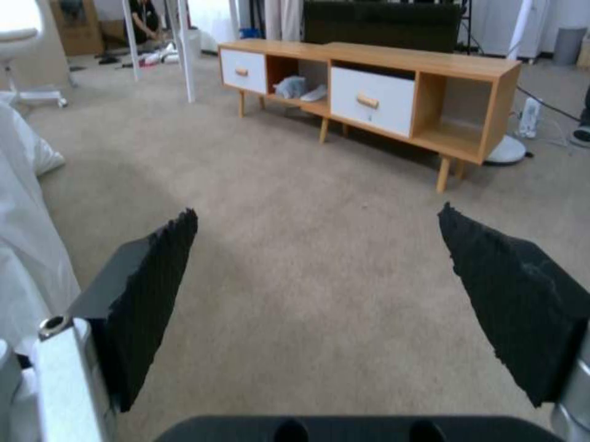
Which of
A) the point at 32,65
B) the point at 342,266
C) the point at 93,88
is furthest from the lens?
the point at 93,88

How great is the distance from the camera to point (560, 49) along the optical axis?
3.27 metres

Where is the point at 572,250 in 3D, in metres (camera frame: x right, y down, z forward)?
(0.961, 0.078, 1.033)

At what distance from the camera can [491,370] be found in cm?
72.8

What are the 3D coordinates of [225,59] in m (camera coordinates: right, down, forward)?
(-0.497, -0.872, 2.154)

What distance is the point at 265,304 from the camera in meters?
0.91

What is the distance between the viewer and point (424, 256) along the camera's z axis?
103.8 cm

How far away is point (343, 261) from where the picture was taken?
103.8 centimetres

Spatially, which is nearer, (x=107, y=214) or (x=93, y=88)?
(x=107, y=214)

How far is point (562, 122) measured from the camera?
1916mm

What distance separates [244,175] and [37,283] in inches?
44.05

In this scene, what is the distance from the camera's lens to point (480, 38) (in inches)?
136.85

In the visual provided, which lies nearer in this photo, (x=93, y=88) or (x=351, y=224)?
(x=351, y=224)

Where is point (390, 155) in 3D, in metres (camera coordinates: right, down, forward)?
(0.525, -0.268, 1.646)

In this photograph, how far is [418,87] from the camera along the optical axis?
128.5 cm

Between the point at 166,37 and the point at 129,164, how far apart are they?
3.53 meters

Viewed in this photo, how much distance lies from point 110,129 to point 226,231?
1.53m

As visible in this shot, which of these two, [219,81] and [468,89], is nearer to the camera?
[468,89]

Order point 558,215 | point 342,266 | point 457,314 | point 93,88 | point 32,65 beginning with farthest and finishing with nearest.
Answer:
1. point 93,88
2. point 32,65
3. point 558,215
4. point 342,266
5. point 457,314

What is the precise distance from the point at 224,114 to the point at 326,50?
96.2cm

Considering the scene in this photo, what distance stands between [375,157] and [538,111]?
3.239 feet

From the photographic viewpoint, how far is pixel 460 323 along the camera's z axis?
32.74 inches

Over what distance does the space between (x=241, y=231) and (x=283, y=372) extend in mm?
543
